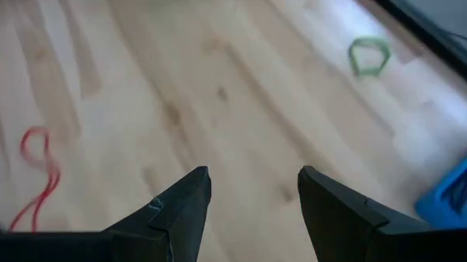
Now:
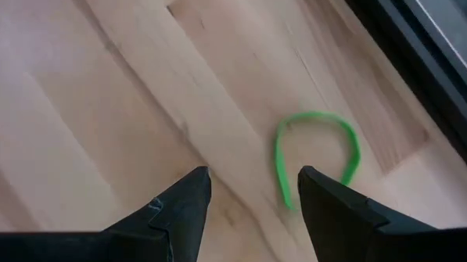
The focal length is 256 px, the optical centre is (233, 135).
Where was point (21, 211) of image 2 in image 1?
[242, 65]
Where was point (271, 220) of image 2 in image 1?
[350, 76]
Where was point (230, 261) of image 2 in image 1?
[331, 90]
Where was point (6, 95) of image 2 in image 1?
[238, 28]
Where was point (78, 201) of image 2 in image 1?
[265, 63]
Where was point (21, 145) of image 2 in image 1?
[243, 44]
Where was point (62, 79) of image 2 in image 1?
[260, 24]
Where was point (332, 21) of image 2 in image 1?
[370, 11]
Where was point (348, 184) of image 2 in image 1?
[384, 66]
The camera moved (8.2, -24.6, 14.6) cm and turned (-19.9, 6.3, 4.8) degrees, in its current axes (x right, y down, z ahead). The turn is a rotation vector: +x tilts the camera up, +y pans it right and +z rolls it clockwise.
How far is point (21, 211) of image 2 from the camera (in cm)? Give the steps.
Same point in image 1: (242, 65)
Lens distortion: small
Corrected for the turn = (242, 65) rotated by (19.9, -6.3, -4.8) degrees = (201, -45)
Shift in y = -45 - 211 = -256 px
Pixels from centre = -45 - 135 = -180 px
Depth = (focal length * move down - pixels from centre * move ahead) / shift = (256 * (-24.6) - (-180) * 14.6) / (-256) = (-6297.6 - (-2628)) / (-256) = -3669.6 / (-256) = 14.3 cm
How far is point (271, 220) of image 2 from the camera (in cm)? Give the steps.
Same point in image 1: (350, 76)
Lens distortion: small
Corrected for the turn = (350, 76) rotated by (19.9, -6.3, -4.8) degrees = (323, -35)
Shift in y = -35 - 220 = -255 px
Pixels from centre = -35 - 135 = -170 px
Depth = (focal length * move down - pixels from centre * move ahead) / shift = (256 * (-24.6) - (-170) * 14.6) / (-255) = (-6297.6 - (-2482)) / (-255) = -3815.6 / (-255) = 15.0 cm
